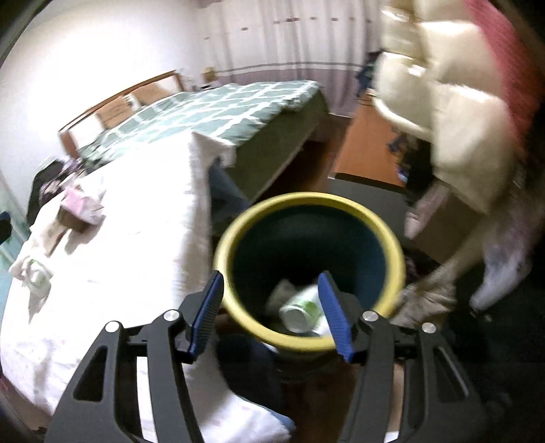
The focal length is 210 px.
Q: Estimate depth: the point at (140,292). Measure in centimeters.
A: 18 centimeters.
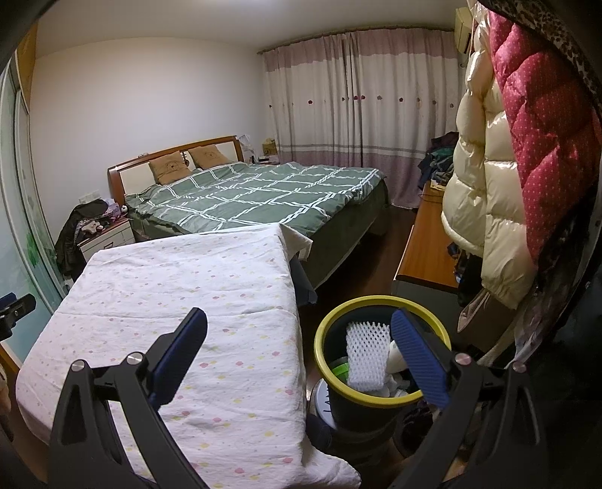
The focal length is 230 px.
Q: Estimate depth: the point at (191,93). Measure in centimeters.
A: 232 centimeters.
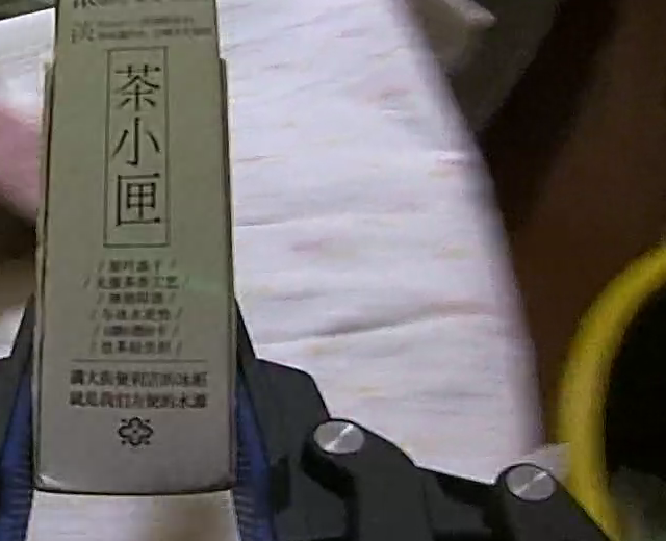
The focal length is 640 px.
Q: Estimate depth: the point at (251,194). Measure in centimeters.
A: 31 centimeters.
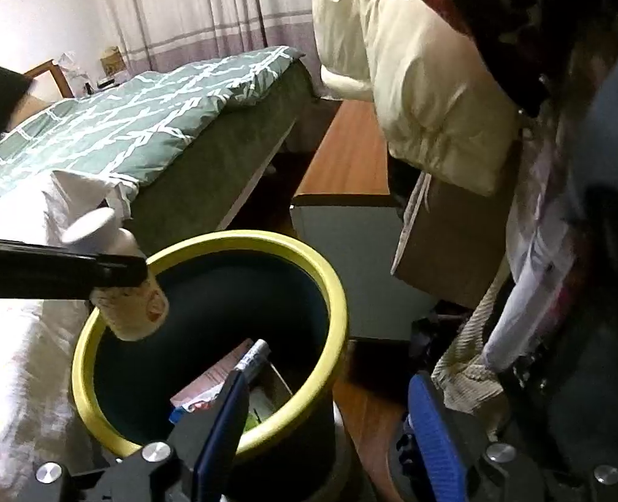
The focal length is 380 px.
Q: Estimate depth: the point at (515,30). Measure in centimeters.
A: 11 centimeters.
